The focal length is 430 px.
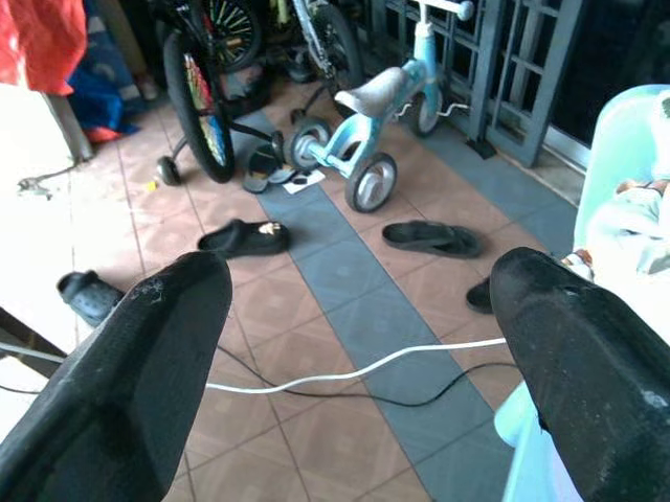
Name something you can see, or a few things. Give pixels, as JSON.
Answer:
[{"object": "white cable", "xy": [345, 375]}]

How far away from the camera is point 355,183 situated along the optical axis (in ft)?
3.71

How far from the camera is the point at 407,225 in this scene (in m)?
1.15

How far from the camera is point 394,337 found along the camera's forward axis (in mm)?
976

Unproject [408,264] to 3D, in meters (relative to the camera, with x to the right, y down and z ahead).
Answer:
(0.176, 0.038, 1.097)

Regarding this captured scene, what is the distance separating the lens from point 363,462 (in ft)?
2.70

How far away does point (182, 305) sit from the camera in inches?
2.85

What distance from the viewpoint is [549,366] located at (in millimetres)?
78

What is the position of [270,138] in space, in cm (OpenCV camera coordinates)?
(-23.2, -36.9, 141.4)

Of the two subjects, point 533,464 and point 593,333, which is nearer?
point 593,333

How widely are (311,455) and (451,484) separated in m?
0.27

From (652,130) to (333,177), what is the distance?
1062 millimetres

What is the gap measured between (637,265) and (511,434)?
0.64 m

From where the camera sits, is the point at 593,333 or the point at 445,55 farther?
the point at 445,55

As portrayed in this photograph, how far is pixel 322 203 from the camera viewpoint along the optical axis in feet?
4.21

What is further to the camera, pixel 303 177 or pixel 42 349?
pixel 303 177

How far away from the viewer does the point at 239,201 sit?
4.401 feet

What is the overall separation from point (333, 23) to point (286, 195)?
55.0 centimetres
